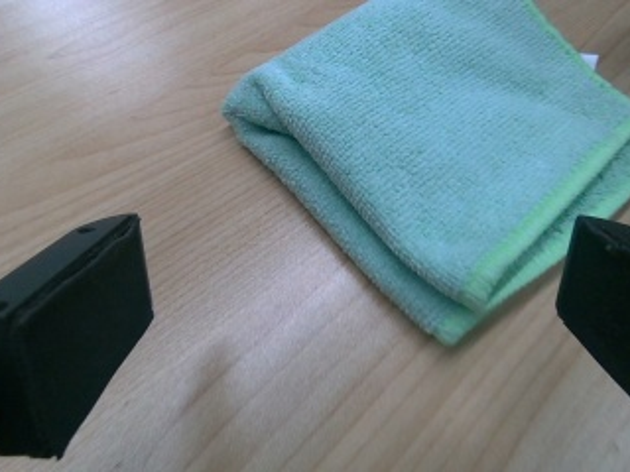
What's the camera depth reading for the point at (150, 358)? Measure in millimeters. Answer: 130
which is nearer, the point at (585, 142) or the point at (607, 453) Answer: point at (607, 453)
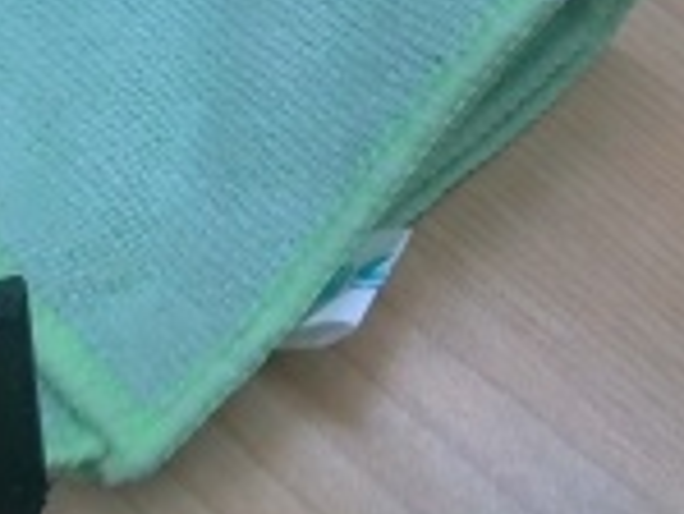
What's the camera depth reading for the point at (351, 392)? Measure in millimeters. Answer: 146
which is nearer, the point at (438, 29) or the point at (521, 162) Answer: point at (438, 29)
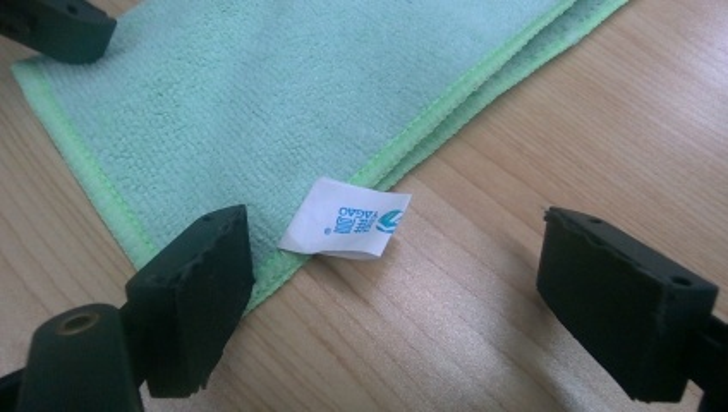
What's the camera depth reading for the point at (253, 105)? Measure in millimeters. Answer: 125
